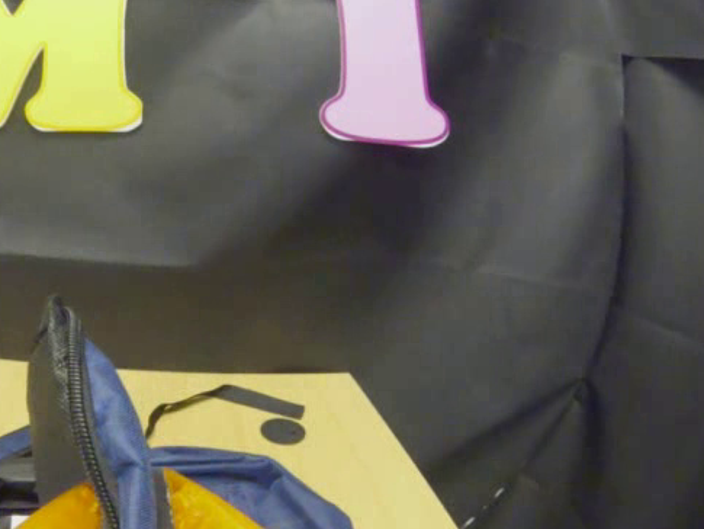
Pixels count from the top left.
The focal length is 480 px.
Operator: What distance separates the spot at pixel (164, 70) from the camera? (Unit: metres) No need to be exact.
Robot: 0.50 m
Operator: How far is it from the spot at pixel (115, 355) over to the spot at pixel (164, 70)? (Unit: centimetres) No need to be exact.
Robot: 43 cm
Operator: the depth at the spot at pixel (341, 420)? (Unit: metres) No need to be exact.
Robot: 0.60 m
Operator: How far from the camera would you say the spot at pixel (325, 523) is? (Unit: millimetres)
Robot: 328 mm
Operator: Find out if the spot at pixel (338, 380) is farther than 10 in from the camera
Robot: yes
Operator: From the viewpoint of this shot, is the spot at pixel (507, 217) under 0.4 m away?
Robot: no
